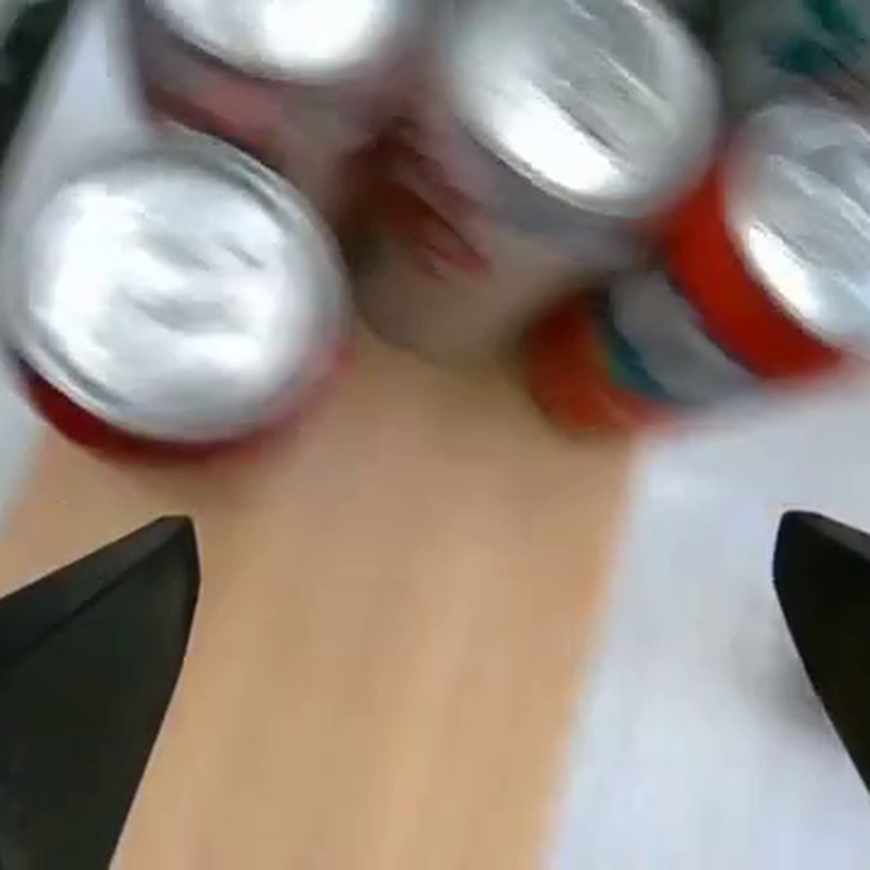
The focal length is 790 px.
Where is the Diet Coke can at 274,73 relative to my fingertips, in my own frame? 37 mm to the left / 68 mm up / 70 mm forward
